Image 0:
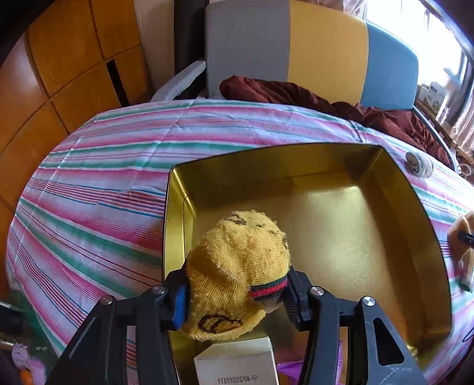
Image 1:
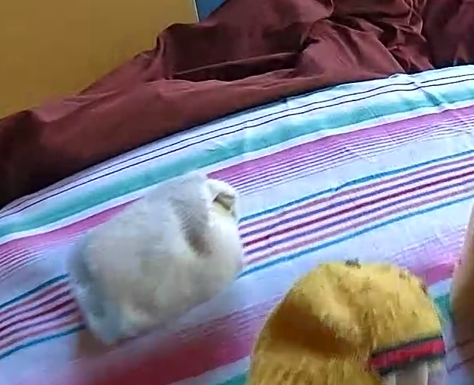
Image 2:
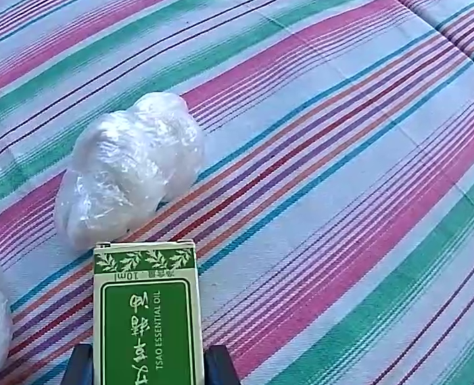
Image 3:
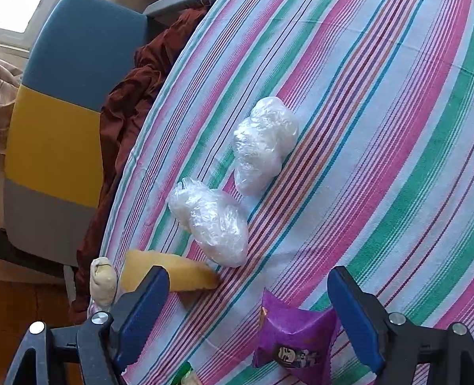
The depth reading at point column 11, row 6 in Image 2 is 222 millimetres.
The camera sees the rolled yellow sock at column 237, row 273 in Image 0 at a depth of 78 millimetres.
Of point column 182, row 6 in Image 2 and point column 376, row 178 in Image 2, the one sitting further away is point column 182, row 6 in Image 2.
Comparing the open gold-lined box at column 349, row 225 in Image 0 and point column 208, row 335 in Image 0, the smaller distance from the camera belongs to point column 208, row 335 in Image 0.
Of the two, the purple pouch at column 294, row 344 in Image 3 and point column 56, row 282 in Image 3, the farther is point column 56, row 282 in Image 3.
